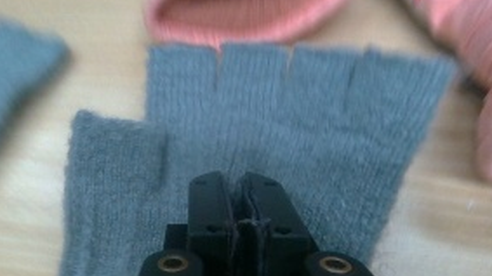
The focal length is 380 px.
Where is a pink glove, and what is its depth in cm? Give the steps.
Location: (209, 13)
Opposite edges: (146, 13), (331, 13)
Apparent span = 331 − 146 = 185 px
True span ≈ 7.9 cm
Distance from the camera = focal length × true span / apparent span = 380 × 7.9 / 185 = 16.2 cm
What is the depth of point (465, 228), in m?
0.133
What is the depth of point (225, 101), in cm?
11.0
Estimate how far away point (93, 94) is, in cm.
17.5
